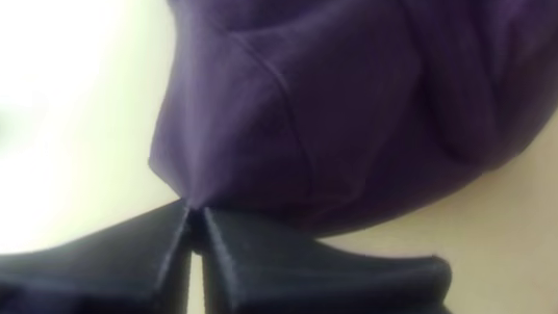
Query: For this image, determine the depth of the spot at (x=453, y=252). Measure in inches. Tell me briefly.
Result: Depth: 8.1 inches.
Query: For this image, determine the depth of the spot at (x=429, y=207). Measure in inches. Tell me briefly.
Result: Depth: 8.4 inches.
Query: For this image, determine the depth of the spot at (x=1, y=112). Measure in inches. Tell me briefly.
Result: Depth: 11.5 inches.
